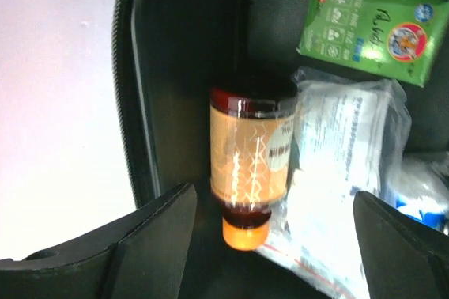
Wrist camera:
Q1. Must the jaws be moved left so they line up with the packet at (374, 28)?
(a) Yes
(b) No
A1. (b) No

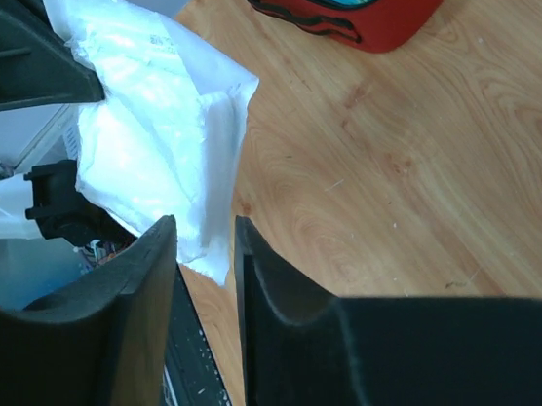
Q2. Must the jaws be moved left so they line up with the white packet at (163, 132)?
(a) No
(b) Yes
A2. (b) Yes

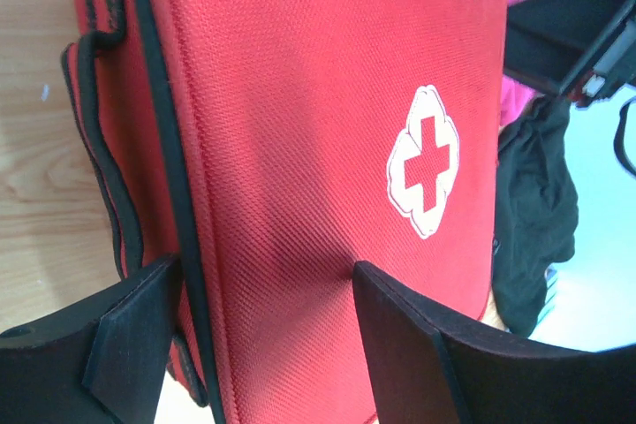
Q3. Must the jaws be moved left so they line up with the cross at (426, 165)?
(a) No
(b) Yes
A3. (a) No

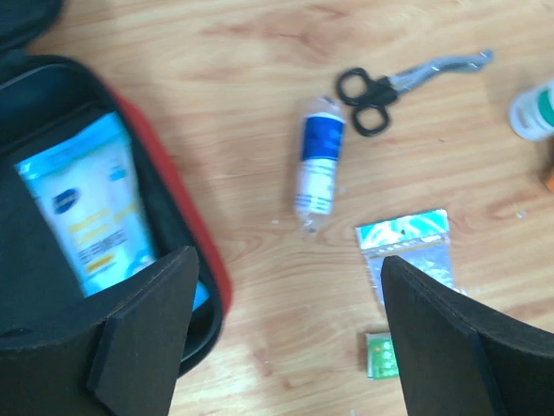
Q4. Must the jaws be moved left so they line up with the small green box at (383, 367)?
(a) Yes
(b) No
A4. (b) No

